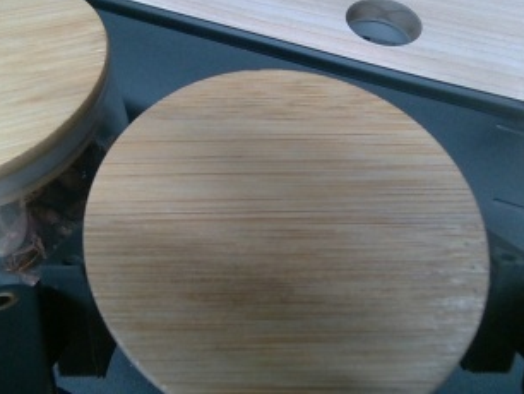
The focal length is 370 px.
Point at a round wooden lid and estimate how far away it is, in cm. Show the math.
Location: (286, 244)
Edges: (84, 232), (483, 232)
Apparent size = 483 - 84 = 399 px
Actual size ~ 6.1 cm
Distance = focal length * actual size / apparent size = 370 * 6.1 / 399 = 5.7 cm
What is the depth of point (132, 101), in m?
0.19
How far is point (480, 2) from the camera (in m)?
0.26
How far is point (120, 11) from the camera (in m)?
0.23
